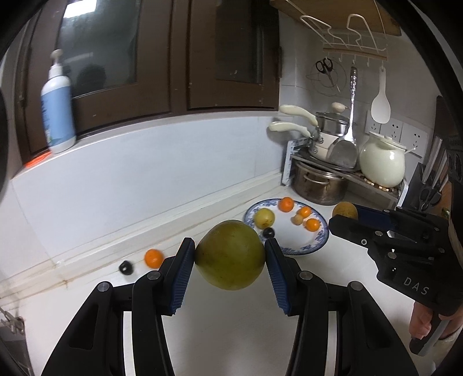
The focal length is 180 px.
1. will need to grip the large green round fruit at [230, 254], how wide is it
Approx. 4.0 centimeters.
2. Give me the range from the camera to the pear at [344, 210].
Approx. 12.7 centimeters.
